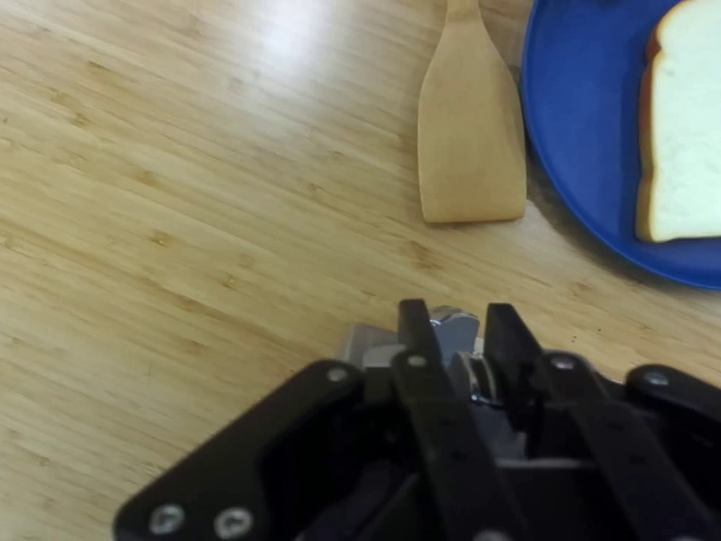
1. Give the pixel coordinates of the wooden spatula. Don't guess: give "skip" if it isn't shown.
(472,150)
2. Estimate the camera's range to pixel (624,243). Report lengths in mm. A rough figure will do.
324 mm.
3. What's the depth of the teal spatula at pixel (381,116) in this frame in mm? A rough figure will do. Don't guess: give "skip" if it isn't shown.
skip
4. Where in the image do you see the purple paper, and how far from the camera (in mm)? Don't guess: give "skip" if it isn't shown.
skip
5. how far away is pixel (146,188) from the camera in this shot
Report lengths in mm. A rough figure will do.
336 mm.
